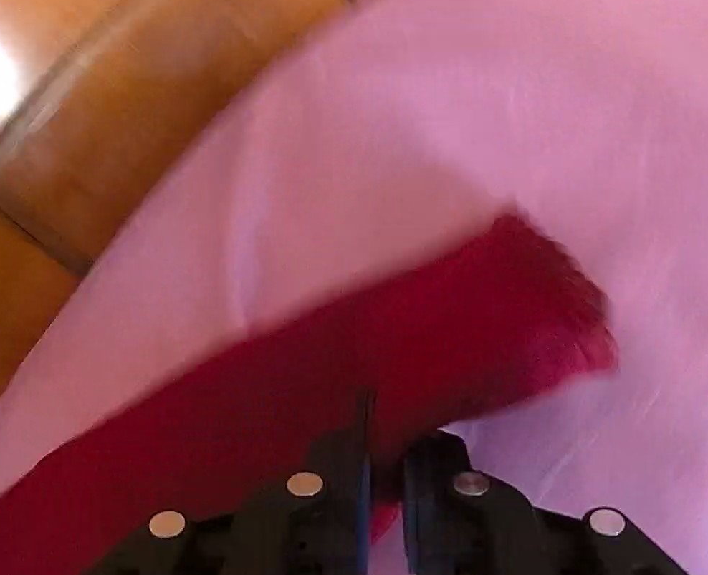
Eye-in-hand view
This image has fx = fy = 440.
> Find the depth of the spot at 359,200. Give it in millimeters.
about 192 mm
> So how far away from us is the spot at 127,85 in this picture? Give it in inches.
about 13.0 in
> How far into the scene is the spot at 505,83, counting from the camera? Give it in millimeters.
about 183 mm
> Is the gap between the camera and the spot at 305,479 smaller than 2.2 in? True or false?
false
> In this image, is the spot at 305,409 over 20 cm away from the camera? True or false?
false
